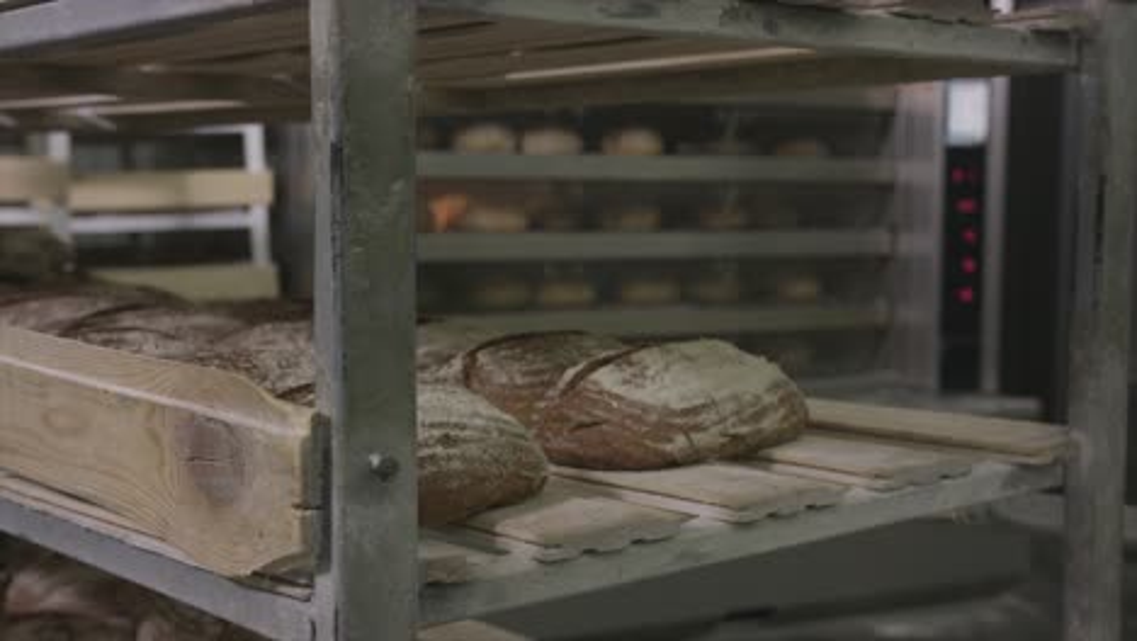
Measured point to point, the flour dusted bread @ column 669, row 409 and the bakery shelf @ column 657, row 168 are 1.84 metres apart.
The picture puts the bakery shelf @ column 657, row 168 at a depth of 3.25 metres.
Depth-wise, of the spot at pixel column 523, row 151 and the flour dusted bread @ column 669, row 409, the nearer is the flour dusted bread @ column 669, row 409.
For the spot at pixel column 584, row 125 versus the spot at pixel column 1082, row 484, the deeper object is the spot at pixel column 584, row 125.
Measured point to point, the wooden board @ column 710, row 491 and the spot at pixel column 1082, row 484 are 0.34 metres apart.
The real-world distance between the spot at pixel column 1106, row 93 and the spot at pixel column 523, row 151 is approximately 1.76 metres.
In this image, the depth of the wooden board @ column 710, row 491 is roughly 1.36 metres.
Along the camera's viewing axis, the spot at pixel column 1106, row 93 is 1.50 metres out.
